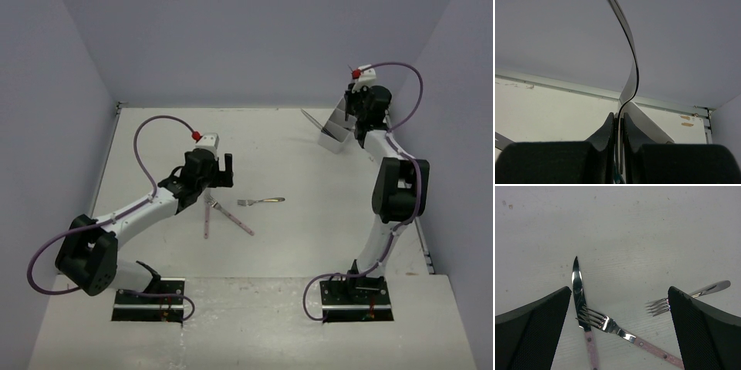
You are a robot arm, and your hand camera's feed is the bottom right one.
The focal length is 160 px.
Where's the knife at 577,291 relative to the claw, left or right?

It's left for the knife at 577,291.

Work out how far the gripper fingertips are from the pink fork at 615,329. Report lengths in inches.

It's 5.2 in.

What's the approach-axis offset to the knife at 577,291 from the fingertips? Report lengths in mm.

Looks like 67 mm.

